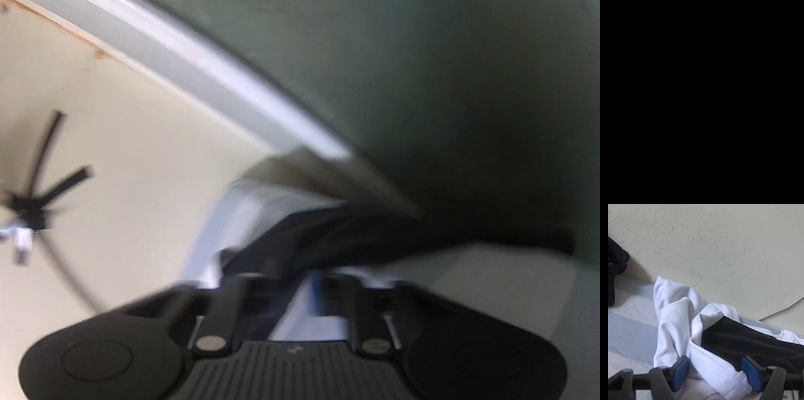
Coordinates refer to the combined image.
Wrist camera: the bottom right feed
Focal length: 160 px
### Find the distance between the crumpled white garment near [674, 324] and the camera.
16.0 centimeters

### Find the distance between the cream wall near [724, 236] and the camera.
27.1 centimeters

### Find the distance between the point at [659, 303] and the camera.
18.9 centimeters

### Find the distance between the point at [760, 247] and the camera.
28.5 centimeters

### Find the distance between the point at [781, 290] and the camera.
33.6 centimeters

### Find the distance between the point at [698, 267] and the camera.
29.7 centimeters

